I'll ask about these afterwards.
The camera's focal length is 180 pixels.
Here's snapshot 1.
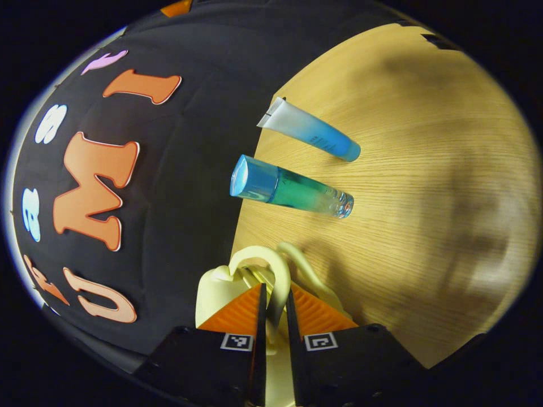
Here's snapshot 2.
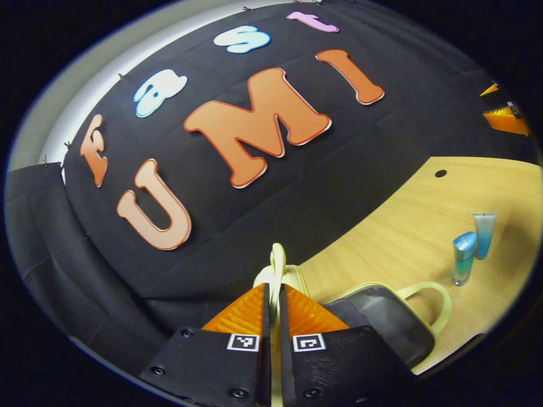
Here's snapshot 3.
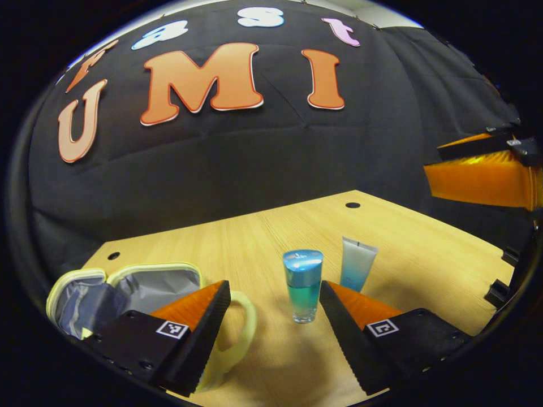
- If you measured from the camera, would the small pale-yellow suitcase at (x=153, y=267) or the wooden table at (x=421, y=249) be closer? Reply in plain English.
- I'd say the small pale-yellow suitcase.
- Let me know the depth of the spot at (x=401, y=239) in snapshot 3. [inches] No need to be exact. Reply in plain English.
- 15 in or so.
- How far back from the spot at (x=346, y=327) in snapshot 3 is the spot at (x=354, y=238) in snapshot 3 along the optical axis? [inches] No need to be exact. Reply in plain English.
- Approximately 14 in.
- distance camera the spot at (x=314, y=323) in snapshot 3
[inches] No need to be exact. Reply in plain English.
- The spot at (x=314, y=323) in snapshot 3 sits about 8 in away.
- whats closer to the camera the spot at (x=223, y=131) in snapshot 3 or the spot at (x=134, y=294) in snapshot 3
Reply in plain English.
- The nearer one is the spot at (x=134, y=294) in snapshot 3.
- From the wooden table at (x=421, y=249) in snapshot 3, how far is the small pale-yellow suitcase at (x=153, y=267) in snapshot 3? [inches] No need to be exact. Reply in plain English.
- It comes to 24 in.
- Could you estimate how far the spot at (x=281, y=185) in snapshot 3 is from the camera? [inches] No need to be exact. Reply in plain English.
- Close to 25 in.
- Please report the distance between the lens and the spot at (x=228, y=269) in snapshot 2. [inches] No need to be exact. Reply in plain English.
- Looks like 24 in.
